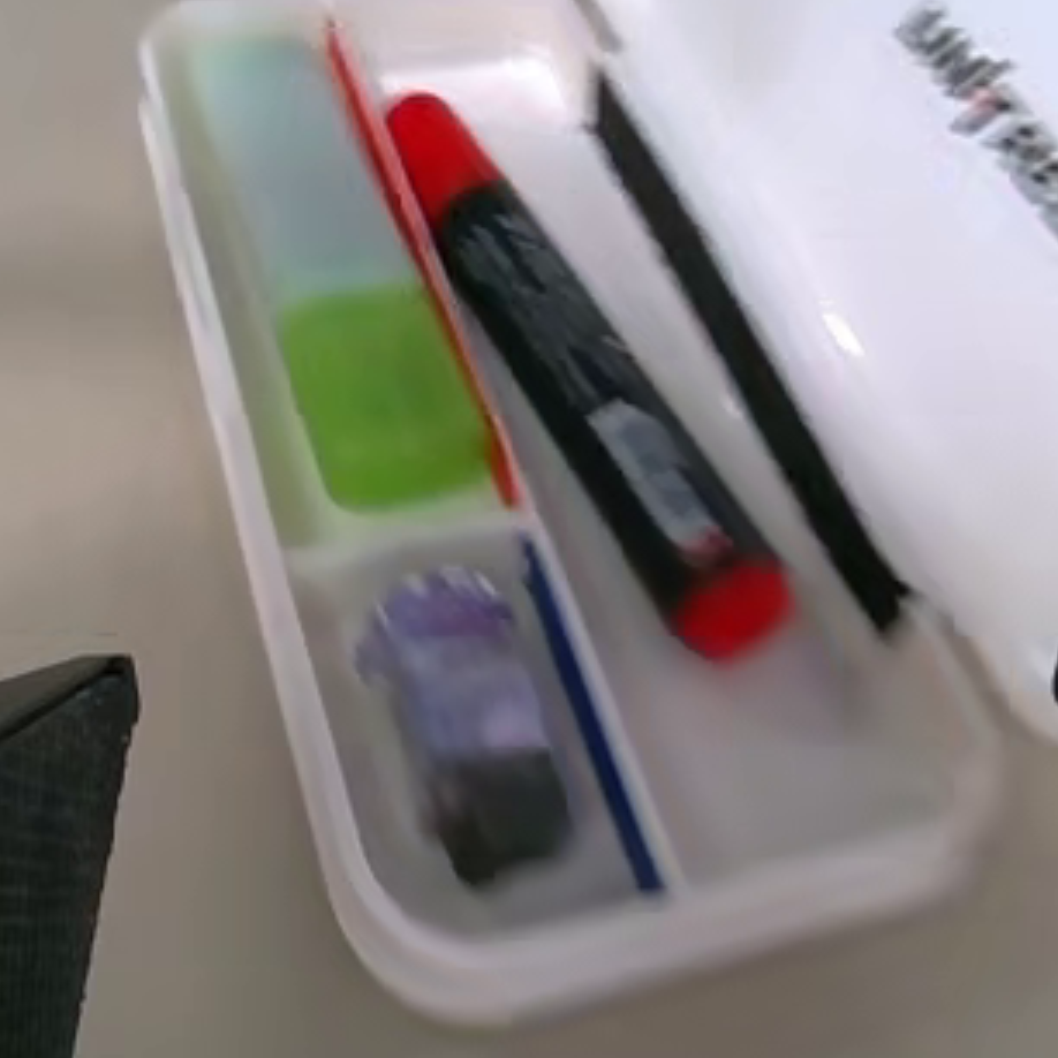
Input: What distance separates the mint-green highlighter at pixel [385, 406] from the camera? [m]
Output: About 0.223m.
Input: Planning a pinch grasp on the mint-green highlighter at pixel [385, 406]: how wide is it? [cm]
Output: Approximately 2.7cm.
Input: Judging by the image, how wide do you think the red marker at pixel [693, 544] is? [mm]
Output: Maybe 18mm.
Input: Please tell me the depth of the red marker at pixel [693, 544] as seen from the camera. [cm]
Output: The red marker at pixel [693, 544] sits about 20.3cm away.
